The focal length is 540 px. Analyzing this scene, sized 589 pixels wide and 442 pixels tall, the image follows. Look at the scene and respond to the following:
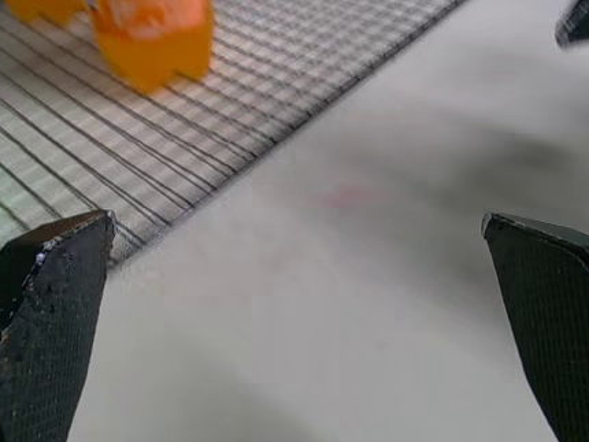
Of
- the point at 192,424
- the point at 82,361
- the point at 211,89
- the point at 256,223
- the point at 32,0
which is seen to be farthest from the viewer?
the point at 32,0

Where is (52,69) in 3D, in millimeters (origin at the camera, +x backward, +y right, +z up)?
(-276, -130, 82)

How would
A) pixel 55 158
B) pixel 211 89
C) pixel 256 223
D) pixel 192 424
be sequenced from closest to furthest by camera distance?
pixel 192 424, pixel 256 223, pixel 55 158, pixel 211 89

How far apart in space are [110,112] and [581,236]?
0.22m

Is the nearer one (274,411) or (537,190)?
(274,411)

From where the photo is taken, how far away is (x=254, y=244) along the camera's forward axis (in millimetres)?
191

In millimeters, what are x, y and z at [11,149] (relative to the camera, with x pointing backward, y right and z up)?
(-231, -127, 32)

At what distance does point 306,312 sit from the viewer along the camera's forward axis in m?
0.17

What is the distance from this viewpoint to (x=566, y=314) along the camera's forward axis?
0.08m

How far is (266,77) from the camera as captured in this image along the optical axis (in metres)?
0.27

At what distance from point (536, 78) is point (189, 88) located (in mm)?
164

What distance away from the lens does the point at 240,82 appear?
0.861ft

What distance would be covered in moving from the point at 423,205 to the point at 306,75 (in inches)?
3.93

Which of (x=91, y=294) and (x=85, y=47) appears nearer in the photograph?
(x=91, y=294)

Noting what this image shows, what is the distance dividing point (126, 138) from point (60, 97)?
53 millimetres

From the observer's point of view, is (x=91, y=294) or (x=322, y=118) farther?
(x=322, y=118)

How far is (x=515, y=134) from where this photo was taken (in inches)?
9.00

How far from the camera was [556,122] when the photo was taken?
23.3 centimetres

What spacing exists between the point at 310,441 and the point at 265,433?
1.2 cm

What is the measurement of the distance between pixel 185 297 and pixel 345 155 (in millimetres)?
90

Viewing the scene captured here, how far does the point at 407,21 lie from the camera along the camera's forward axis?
29.9 cm

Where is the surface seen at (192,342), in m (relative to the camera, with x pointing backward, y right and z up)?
(-0.165, -0.031, -0.037)

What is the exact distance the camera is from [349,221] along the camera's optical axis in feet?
0.65
